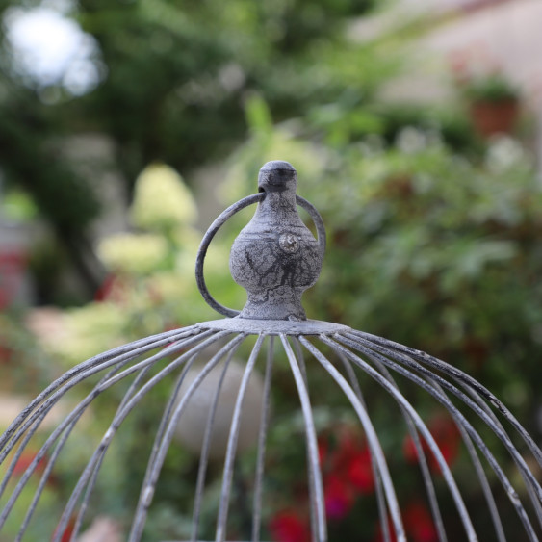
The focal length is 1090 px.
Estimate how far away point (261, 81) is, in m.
4.70
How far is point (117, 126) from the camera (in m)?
4.78
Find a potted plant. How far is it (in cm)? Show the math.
Pixel: (487, 94)
Edge pixels: (464, 56), (508, 133)
Size in the image = √((508 - 464)² + (133 - 56)²) = 89 px
Real size ≈ 36.0 cm
Distance = focal length · real size / size in the image = 1090 · 36.0 / 89 = 440.9 cm
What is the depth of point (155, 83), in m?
4.56
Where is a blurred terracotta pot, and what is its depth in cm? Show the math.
Pixel: (494, 116)
Edge pixels: (472, 119), (518, 113)
Size in the image = √((518 - 472)² + (119 - 113)²) = 46 px
Real size ≈ 19.0 cm
Distance = focal length · real size / size in the image = 1090 · 19.0 / 46 = 450.2 cm
